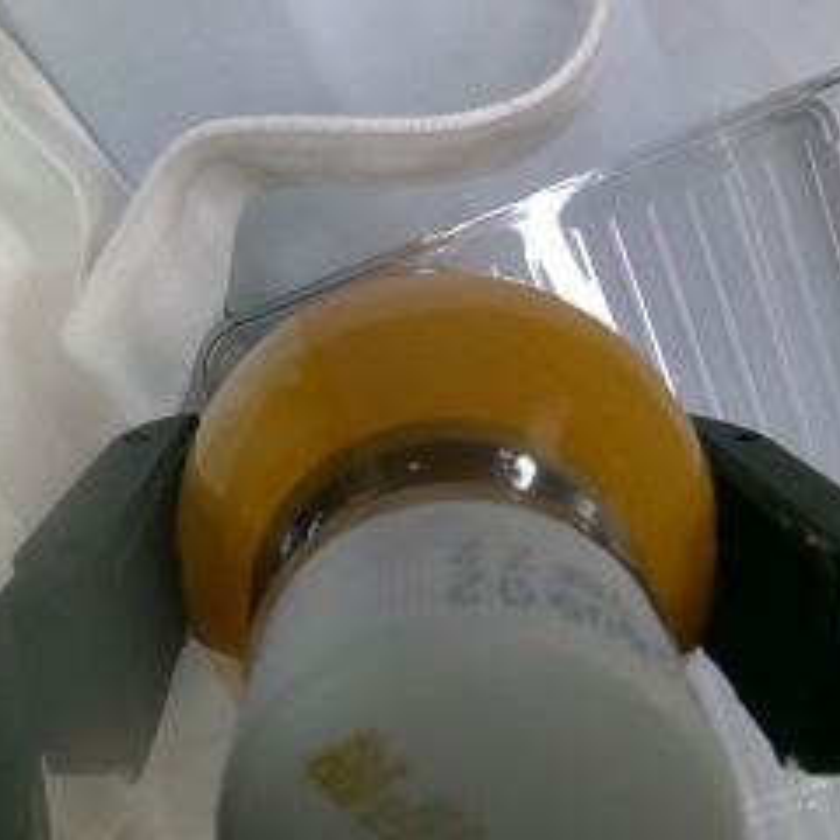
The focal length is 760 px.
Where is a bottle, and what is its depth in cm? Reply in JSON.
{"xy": [449, 495], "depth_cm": 6.8}
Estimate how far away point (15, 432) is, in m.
0.144
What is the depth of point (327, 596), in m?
0.059
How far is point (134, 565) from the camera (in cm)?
7.8
